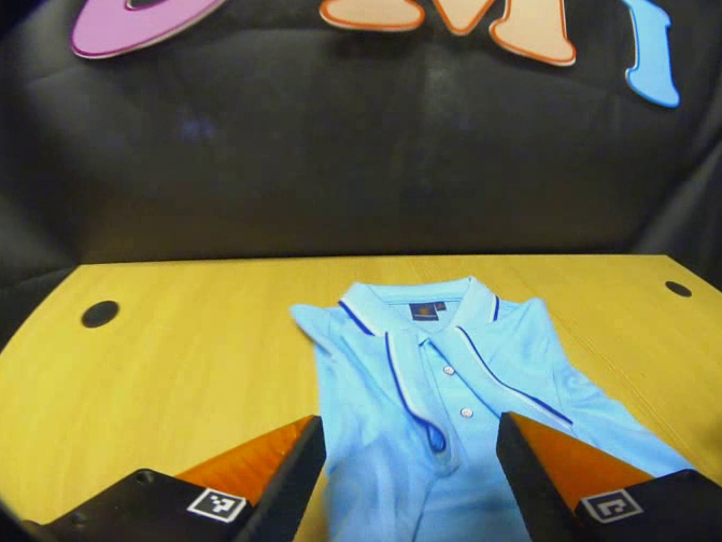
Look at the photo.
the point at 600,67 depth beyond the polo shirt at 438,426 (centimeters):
11.5
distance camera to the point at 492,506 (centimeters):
13.9
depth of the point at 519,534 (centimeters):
11.7
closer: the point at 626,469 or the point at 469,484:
point at 626,469
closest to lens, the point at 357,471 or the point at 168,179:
point at 357,471
